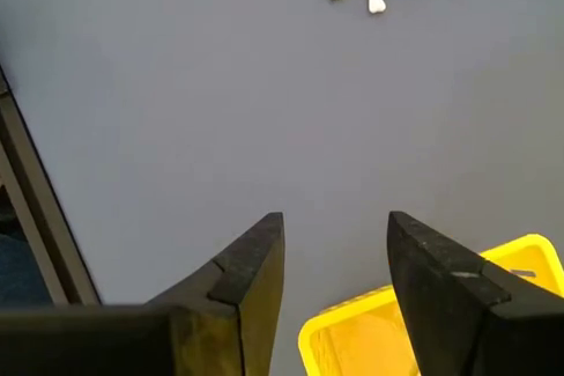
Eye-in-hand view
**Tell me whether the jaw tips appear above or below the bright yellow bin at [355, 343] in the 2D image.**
Above

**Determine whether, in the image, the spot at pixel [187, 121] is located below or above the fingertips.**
Above

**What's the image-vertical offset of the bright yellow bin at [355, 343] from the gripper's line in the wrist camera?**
Down 100 millimetres

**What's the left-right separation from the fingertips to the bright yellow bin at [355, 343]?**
Right 17 millimetres

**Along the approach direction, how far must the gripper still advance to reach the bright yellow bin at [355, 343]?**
58 millimetres

